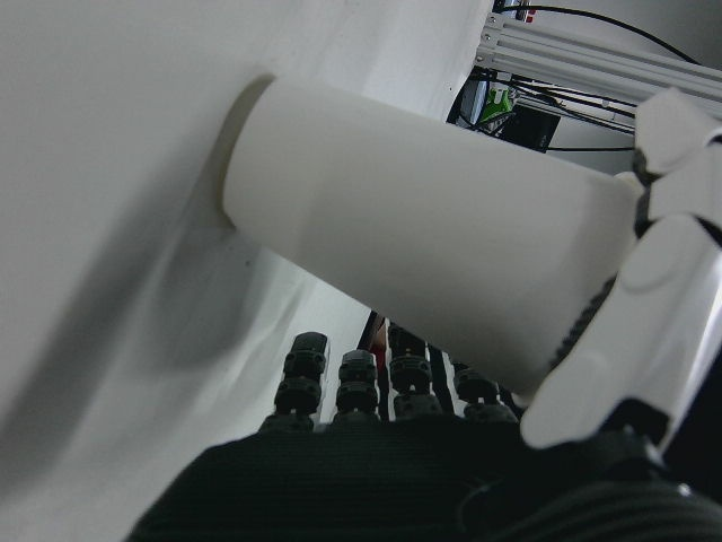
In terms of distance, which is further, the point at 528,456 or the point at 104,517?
the point at 104,517

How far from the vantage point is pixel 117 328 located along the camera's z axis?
0.128 metres

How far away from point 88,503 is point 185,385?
0.147ft

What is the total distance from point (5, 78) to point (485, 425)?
0.096m

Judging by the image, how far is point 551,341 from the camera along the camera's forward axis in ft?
0.389

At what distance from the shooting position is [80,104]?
0.092 metres

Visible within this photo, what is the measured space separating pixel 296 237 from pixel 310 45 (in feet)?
0.230

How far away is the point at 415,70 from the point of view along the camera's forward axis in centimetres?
35.3

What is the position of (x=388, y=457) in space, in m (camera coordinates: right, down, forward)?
(0.004, 0.031, 0.089)

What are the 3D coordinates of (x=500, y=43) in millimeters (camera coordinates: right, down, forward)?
(173, -291, 659)

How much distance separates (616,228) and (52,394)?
12.7cm

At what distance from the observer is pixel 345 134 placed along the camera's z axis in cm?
14.0

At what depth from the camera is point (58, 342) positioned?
109mm

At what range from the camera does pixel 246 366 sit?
22.8 cm

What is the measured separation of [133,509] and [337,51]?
0.178 meters

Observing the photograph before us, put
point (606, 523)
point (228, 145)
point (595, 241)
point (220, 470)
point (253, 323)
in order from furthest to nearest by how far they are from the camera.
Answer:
point (253, 323) > point (228, 145) > point (595, 241) > point (220, 470) > point (606, 523)

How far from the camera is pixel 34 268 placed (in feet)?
0.316

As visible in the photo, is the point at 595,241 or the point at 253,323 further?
the point at 253,323

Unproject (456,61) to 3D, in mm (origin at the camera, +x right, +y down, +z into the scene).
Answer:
(96, -219, 539)

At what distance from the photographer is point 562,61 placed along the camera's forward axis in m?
0.635

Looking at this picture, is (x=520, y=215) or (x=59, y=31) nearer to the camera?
(x=59, y=31)

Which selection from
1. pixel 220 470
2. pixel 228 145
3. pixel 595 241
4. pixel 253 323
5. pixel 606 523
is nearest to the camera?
pixel 606 523

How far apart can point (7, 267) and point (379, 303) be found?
0.283 feet
